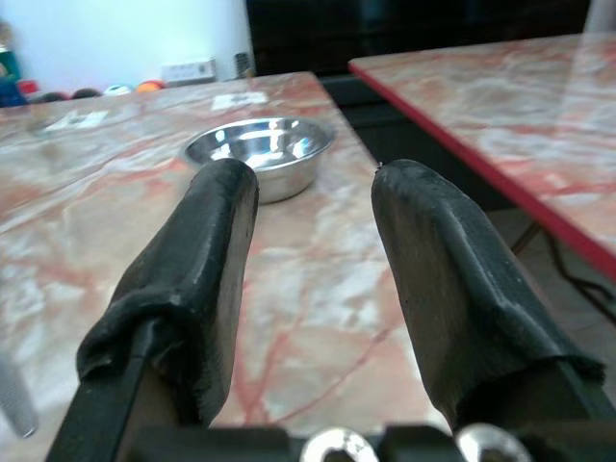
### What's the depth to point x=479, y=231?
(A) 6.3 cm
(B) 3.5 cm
A

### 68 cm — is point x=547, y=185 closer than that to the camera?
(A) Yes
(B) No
A

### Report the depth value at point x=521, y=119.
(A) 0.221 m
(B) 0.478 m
B

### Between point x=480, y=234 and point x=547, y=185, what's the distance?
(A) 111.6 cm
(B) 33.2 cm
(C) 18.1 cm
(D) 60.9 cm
B

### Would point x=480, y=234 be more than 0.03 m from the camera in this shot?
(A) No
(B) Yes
B

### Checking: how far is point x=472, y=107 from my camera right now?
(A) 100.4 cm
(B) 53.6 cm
B

